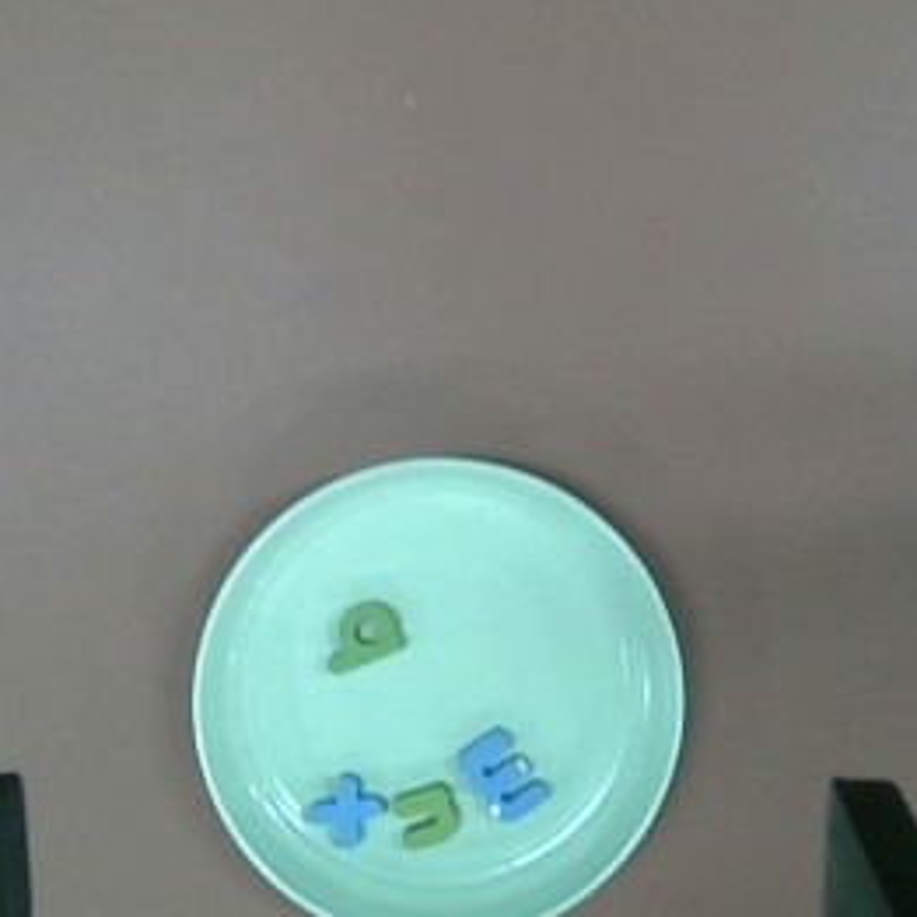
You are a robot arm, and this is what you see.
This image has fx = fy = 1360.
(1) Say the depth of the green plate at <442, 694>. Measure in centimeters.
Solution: Approx. 57.6 cm.
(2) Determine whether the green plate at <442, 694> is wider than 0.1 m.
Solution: Yep.
